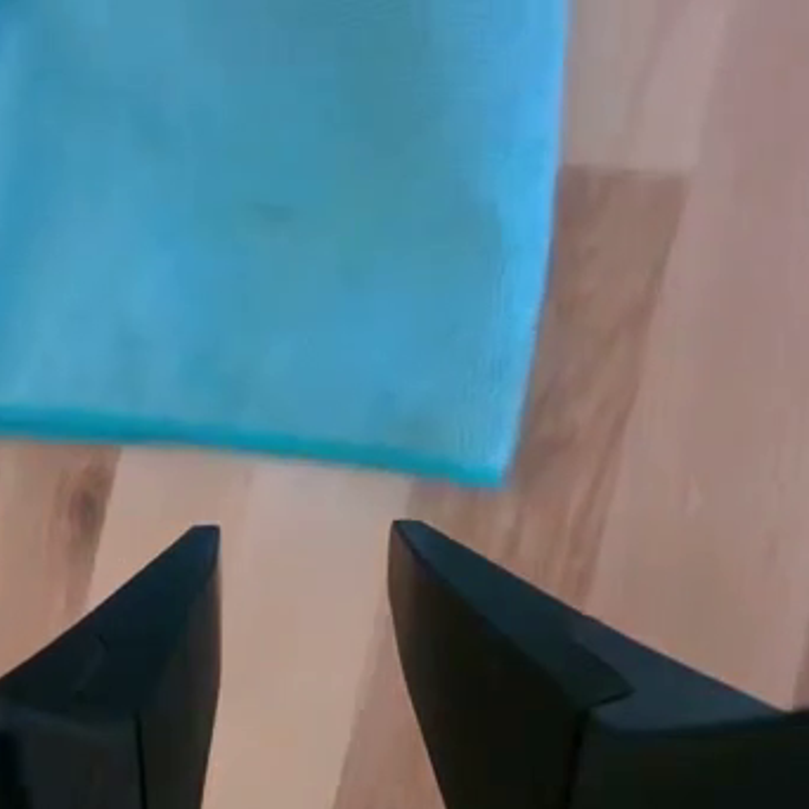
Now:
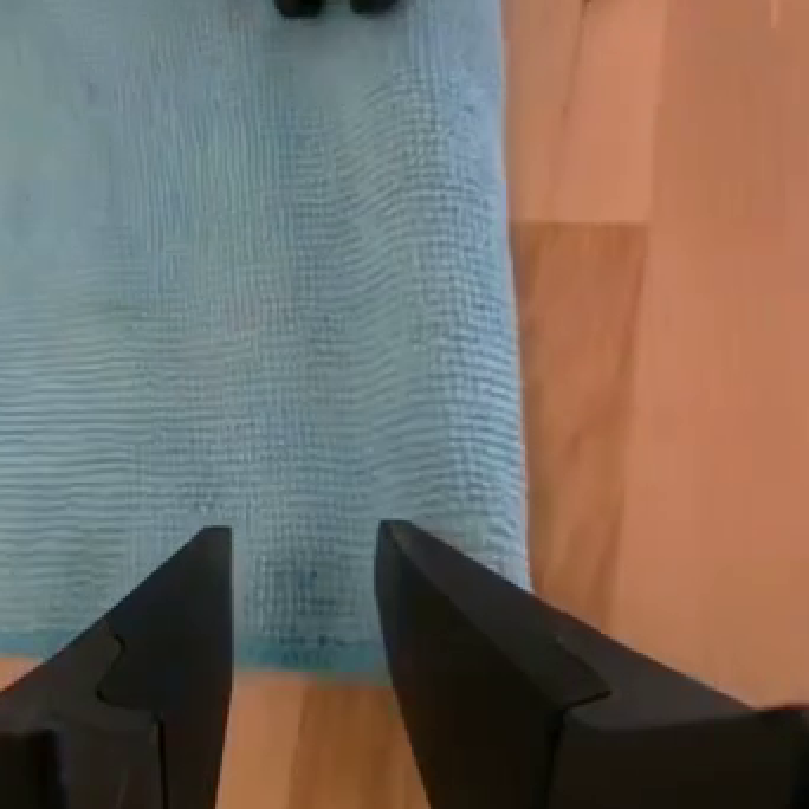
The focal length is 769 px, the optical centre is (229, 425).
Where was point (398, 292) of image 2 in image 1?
[496, 225]
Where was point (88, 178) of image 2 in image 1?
[272, 118]
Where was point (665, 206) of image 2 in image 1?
[705, 165]
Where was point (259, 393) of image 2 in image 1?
[391, 290]
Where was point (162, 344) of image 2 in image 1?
[324, 250]
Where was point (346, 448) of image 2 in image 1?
[449, 332]
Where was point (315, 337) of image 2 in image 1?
[434, 252]
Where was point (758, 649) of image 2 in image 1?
[709, 479]
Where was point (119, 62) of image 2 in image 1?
[299, 25]
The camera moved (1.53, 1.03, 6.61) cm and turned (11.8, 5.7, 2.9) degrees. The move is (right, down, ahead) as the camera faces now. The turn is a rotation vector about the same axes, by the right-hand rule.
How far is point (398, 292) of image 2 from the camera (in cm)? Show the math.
Match in image 1: (496, 225)
Lens distortion: small
Without the rotation = (496, 225) rotated by (-11.8, -5.7, -2.9) degrees = (400, 380)
Parallax in y = 380 - 292 = 88 px
Pixels from centre = 380 - 425 = -45 px
Depth = (focal length · move down - pixels from centre · move ahead) / parallax = (769 · 1.03 - (-45) · 6.61) / 88 = (792.07 - (-297.45)) / 88 = 1089.52 / 88 = 12.4 cm
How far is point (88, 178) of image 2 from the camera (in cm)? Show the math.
Match in image 1: (272, 118)
Lens distortion: small
Without the rotation = (272, 118) rotated by (-11.8, -5.7, -2.9) degrees = (184, 290)
Parallax in y = 290 - 178 = 112 px
Pixels from centre = 290 - 425 = -135 px
Depth = (focal length · move down - pixels from centre · move ahead) / parallax = (769 · 1.03 - (-135) · 6.61) / 112 = (792.07 - (-892.35)) / 112 = 1684.42 / 112 = 15.0 cm
